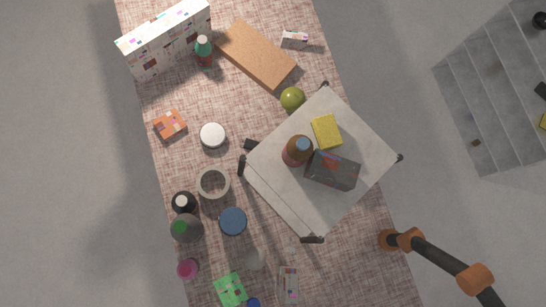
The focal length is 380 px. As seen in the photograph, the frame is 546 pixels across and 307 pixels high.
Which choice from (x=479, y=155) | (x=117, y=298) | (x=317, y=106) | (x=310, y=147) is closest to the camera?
(x=310, y=147)

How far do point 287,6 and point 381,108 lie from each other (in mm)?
1050

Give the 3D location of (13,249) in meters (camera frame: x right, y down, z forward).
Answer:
(-1.243, 0.462, 1.802)

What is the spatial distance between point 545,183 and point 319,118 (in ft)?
6.284

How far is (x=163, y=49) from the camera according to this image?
3.728ft

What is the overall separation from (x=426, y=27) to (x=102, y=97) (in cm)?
195.5

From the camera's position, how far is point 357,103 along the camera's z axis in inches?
86.08

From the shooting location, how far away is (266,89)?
1.262 metres

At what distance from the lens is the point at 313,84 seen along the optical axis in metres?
1.305

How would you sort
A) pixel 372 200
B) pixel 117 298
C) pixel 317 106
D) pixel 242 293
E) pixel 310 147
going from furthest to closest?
pixel 117 298
pixel 372 200
pixel 242 293
pixel 317 106
pixel 310 147

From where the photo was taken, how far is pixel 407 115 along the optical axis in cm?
220.6

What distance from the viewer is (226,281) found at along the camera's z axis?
110.2 cm

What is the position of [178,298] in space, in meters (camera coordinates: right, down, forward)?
(-0.460, 0.704, 1.842)

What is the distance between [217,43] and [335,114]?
488 millimetres

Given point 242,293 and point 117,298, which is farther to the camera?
point 117,298

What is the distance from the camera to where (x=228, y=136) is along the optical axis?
4.030ft

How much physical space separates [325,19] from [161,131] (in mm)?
1491

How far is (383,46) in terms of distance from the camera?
7.516 feet

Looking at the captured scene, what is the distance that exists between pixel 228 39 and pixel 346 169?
62.9 centimetres

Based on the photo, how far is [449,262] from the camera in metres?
0.908

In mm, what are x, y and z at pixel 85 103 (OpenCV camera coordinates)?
(-998, -265, 2000)
